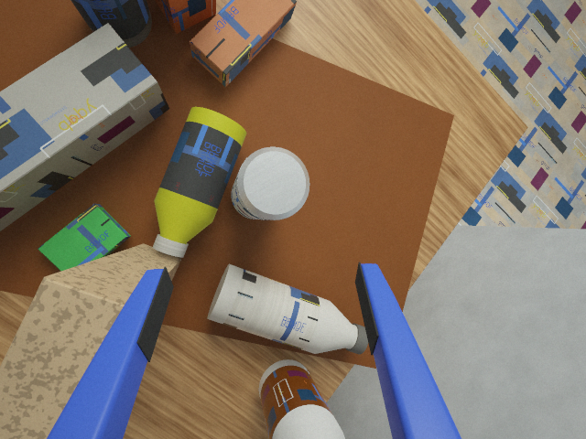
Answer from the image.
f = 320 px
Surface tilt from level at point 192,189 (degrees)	6 degrees
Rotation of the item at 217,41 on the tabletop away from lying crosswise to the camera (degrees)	49 degrees
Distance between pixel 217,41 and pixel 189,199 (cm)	16.3 centimeters
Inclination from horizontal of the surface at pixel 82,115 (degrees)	0 degrees
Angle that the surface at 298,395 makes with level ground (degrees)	90 degrees
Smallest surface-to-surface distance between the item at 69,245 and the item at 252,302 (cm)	10.1 centimeters
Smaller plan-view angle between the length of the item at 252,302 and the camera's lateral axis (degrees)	22 degrees
